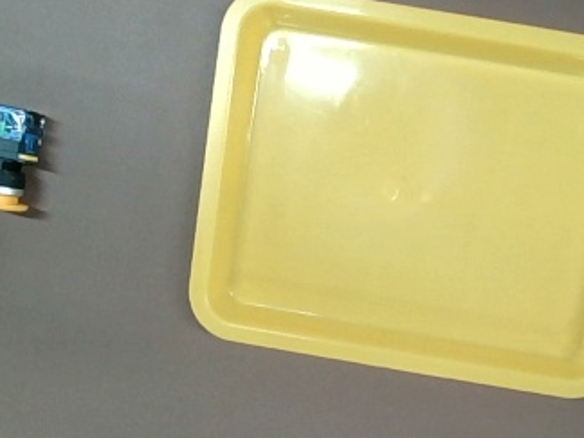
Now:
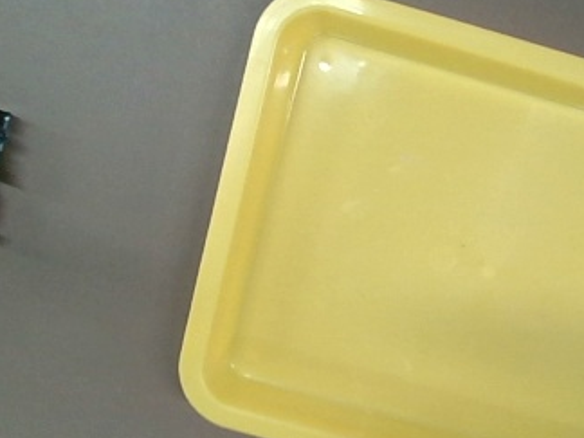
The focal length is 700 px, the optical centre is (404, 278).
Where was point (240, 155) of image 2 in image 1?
[220, 123]
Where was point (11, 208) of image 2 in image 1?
[51, 189]
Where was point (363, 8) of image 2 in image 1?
[302, 0]
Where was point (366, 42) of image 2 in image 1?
[309, 27]
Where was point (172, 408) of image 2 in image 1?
[188, 336]
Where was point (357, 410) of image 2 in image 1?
[335, 321]
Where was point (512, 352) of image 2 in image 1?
[454, 260]
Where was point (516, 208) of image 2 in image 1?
[441, 143]
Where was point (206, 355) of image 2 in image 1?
[210, 284]
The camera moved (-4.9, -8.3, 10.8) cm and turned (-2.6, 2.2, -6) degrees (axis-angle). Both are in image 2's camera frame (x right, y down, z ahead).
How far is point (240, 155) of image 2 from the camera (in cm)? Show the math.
In image 1: (220, 123)
Lens distortion: small
Corrected for the turn = (220, 123) rotated by (2.6, -2.2, 6) degrees = (208, 67)
Shift in y = 67 − 155 = -88 px
Pixels from centre = 67 − 278 = -211 px
Depth = (focal length × move down − pixels from centre × move ahead) ÷ shift = (700 × (-8.3) − (-211) × 10.8) ÷ (-88) = (-5810 − (-2278.8)) ÷ (-88) = -3531.2 ÷ (-88) = 40.1 cm
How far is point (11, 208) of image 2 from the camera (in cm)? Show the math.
In image 1: (51, 189)
Lens distortion: small
Corrected for the turn = (51, 189) rotated by (2.6, -2.2, 6) degrees = (27, 115)
Shift in y = 115 − 208 = -93 px
Pixels from centre = 115 − 278 = -163 px
Depth = (focal length × move down − pixels from centre × move ahead) ÷ shift = (700 × (-8.3) − (-163) × 10.8) ÷ (-93) = (-5810 − (-1760.4)) ÷ (-93) = -4049.6 ÷ (-93) = 43.5 cm
